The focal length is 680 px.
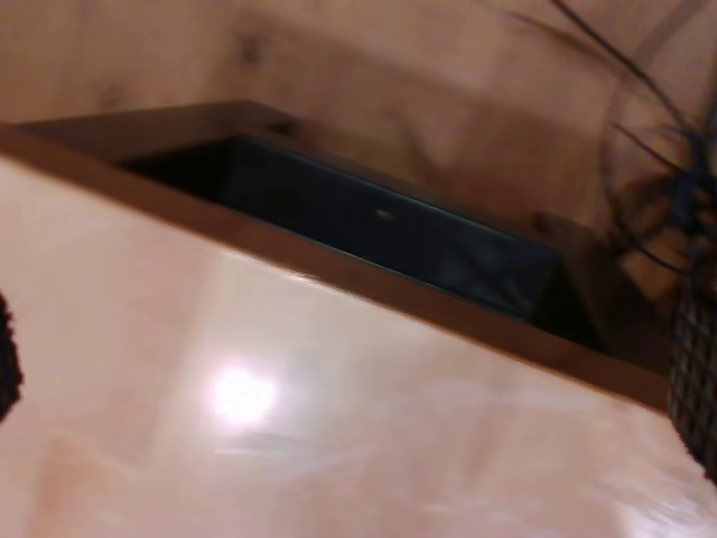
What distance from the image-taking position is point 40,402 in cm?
28.7

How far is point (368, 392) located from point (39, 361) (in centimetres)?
13.6

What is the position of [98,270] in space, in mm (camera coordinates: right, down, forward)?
(-105, 2, 270)

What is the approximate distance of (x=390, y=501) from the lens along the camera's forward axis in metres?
0.279

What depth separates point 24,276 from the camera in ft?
0.897

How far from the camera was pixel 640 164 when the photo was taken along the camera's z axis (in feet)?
1.860

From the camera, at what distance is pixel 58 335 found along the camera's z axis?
278mm

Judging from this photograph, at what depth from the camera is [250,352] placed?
0.271m

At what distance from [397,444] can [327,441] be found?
28mm

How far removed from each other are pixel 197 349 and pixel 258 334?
2.6 cm

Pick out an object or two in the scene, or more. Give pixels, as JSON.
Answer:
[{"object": "dark blue box", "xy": [370, 224]}]

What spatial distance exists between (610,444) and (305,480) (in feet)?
0.398

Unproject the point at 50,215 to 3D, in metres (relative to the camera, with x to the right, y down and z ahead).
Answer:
(-0.122, -0.020, 0.266)

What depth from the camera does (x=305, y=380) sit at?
0.890 feet

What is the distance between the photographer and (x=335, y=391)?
0.271 m
